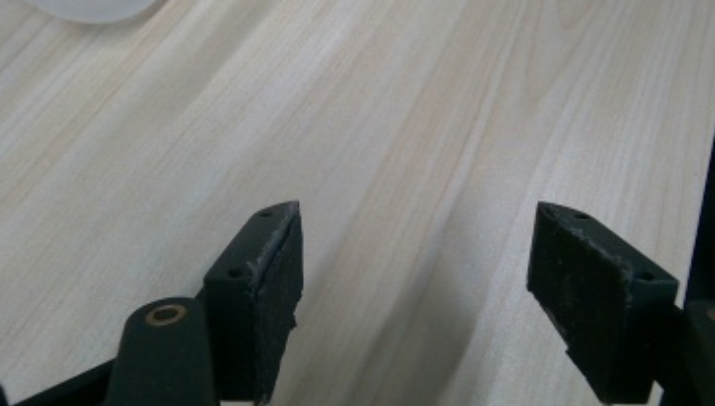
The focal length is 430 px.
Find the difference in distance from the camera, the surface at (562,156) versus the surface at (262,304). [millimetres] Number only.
75
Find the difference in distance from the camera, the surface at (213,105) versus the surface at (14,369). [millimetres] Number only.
29
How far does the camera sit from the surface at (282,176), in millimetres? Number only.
133
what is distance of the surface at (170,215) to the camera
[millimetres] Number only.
126
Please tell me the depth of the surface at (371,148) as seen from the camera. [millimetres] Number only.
139
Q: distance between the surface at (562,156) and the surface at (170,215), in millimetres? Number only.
128
